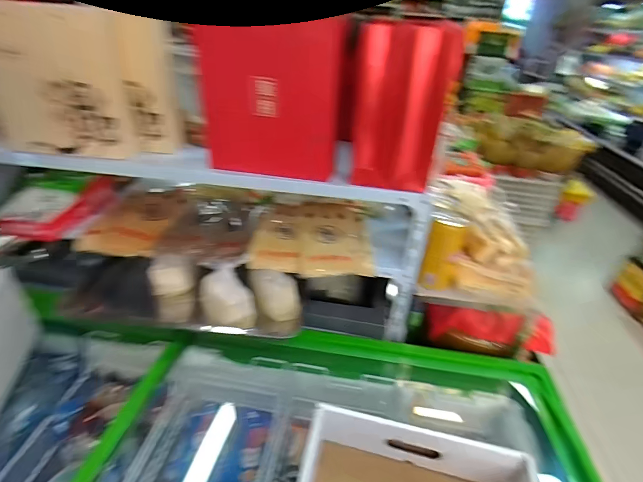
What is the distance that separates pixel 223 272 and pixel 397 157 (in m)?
0.486

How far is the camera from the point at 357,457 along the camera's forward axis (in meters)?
0.650

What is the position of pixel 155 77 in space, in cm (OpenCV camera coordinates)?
(-39.5, -39.0, 84.0)

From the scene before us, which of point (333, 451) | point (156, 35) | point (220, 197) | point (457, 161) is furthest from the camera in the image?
point (457, 161)

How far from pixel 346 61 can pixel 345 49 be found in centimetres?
2.2

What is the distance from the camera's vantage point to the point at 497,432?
831mm

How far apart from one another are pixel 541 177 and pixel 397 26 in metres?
2.170

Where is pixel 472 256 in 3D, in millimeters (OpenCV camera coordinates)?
(377, 40, 878)

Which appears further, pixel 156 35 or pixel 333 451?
pixel 156 35

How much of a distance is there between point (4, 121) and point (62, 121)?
14.7 centimetres

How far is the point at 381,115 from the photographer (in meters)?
0.708

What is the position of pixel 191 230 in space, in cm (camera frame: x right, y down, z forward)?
(-33.4, -2.7, 90.1)

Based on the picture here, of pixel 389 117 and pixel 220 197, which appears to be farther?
pixel 220 197

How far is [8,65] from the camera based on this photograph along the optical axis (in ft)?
2.560

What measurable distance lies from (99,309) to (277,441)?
0.563 m

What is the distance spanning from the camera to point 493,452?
0.560m

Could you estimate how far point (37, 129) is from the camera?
0.829 meters

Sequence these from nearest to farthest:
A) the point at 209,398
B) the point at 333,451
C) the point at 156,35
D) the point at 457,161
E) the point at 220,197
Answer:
the point at 333,451, the point at 156,35, the point at 209,398, the point at 220,197, the point at 457,161

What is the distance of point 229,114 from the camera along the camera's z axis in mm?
787

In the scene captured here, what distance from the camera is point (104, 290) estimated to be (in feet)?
3.022

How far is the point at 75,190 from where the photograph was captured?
1.012 meters

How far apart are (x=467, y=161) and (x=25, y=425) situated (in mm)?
1512

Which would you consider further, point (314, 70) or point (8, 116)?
point (8, 116)
